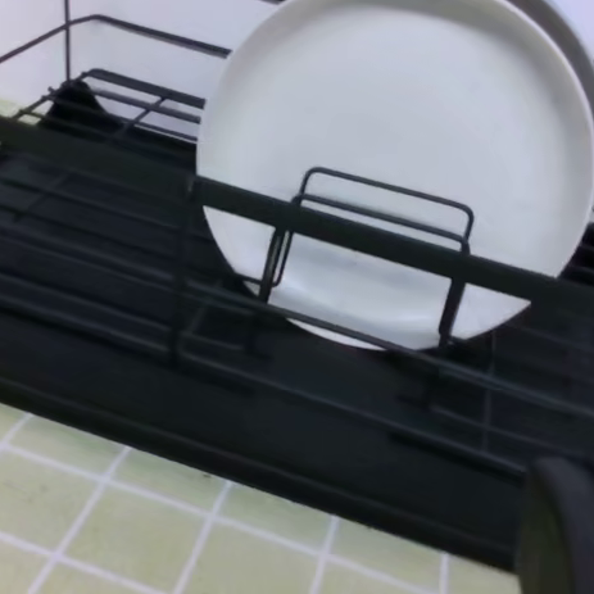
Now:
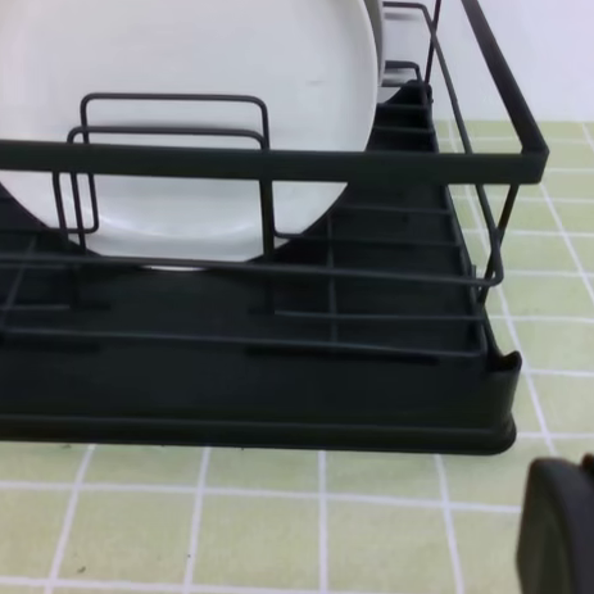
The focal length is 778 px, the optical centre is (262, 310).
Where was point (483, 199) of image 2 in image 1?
out of view
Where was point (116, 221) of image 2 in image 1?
[294, 281]
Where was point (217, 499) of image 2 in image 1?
[338, 570]
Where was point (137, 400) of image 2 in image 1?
[282, 453]
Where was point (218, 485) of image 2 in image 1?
[341, 557]
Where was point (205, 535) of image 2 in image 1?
out of view
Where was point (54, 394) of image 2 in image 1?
[209, 425]
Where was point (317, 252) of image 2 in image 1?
[476, 360]
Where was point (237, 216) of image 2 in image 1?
[411, 306]
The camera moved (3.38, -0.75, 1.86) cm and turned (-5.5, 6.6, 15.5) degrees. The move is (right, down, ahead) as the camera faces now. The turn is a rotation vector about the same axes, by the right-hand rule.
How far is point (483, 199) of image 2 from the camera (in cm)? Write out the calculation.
In image 1: out of view, so can't triangulate
Estimated depth ~ 33.6 cm
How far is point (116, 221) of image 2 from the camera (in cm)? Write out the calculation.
In image 1: (294, 281)
Lens distortion: small
With the camera's turn undone = (294, 281) rotated by (5.5, -6.6, -15.5) degrees = (186, 211)
Disparity in x = 186 - 116 = 70 px
Pixels from centre = 186 - 262 = -76 px
Depth = (focal length * move right - pixels from centre * move ahead) / disparity = (778 * 3.38 - (-76) * 1.86) / 70 = (2629.64 - (-141.36)) / 70 = 2771 / 70 = 39.6 cm
